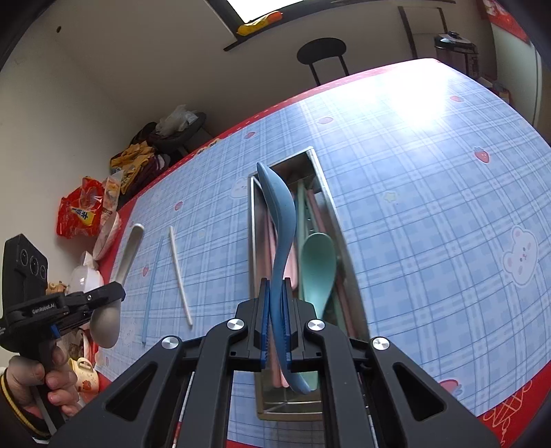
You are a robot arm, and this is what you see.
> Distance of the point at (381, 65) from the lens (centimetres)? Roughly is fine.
87 cm
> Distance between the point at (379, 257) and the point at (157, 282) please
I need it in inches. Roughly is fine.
14 in
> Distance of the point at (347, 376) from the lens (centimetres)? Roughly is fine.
5 cm
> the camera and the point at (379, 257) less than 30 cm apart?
Yep
